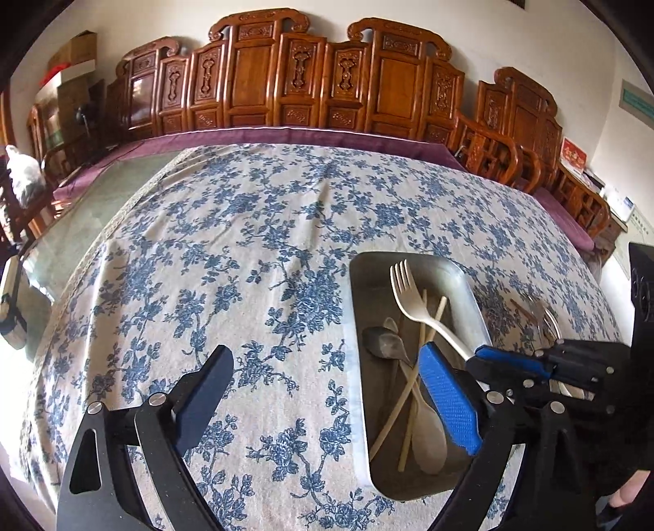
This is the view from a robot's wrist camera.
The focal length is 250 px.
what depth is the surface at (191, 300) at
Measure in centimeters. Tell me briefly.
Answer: Looking through the camera, the surface at (191, 300) is about 24 cm away.
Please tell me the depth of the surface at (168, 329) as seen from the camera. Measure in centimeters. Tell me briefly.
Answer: Relative to the camera, the surface at (168, 329) sits at a depth of 22 cm.
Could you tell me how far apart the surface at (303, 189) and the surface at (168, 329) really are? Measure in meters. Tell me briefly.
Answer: The Euclidean distance from the surface at (303, 189) to the surface at (168, 329) measures 0.30 m.
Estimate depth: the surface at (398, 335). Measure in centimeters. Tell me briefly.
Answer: The surface at (398, 335) lies at roughly 24 cm from the camera.
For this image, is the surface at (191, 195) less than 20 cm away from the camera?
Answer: no
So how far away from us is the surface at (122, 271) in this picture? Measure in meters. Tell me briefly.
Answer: From the lens, the surface at (122, 271) is about 0.25 m away.
